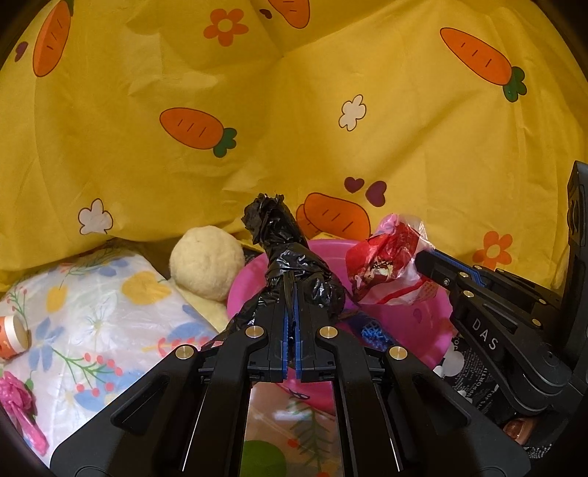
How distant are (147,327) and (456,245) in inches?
19.40

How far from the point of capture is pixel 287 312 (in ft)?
0.314

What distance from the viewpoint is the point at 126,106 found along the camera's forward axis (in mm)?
267

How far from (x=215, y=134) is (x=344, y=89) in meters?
0.268

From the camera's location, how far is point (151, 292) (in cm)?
27.2

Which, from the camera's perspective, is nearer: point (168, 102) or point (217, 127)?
point (168, 102)

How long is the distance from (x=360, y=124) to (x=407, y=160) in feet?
0.334

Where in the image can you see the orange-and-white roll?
[13,336]

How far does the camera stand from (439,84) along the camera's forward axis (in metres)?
0.236

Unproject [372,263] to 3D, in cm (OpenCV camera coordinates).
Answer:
(6.4, 2.3, 16.7)

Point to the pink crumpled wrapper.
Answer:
(18,404)

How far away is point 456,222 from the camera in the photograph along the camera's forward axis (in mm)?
308

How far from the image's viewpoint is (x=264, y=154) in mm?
481

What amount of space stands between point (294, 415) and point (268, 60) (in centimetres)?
58.2

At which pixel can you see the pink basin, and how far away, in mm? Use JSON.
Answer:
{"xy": [250, 279], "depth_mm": 246}

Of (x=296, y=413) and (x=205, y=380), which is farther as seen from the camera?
(x=296, y=413)

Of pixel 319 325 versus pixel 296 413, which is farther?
pixel 296 413

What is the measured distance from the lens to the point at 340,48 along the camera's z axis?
1.008 ft

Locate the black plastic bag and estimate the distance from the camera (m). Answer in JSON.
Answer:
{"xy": [294, 257], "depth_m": 0.146}

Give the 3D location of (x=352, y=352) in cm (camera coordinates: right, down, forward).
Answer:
(2.1, 4.1, 6.7)

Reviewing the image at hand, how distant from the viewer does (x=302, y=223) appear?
47.0cm
